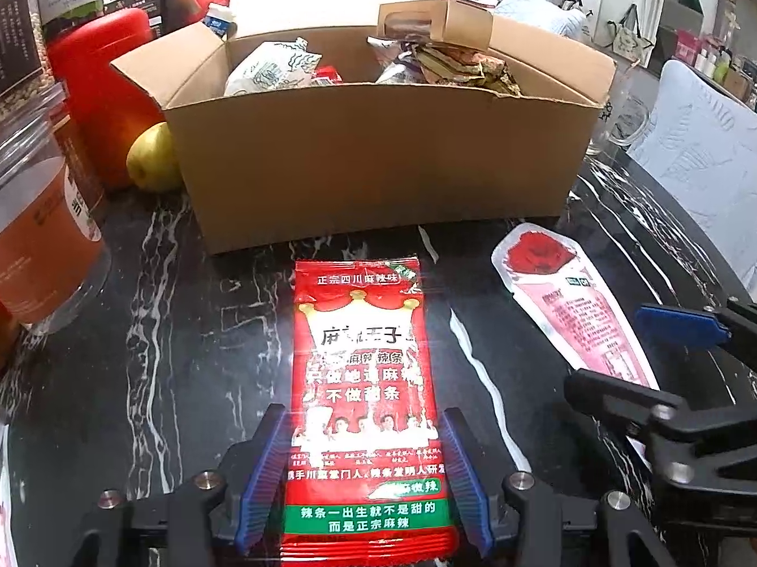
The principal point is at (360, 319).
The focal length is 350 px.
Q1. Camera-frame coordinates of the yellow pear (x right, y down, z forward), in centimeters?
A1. (-13.9, -10.6, 18.6)

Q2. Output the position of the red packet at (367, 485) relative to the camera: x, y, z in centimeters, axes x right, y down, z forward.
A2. (0.2, 5.3, 10.5)

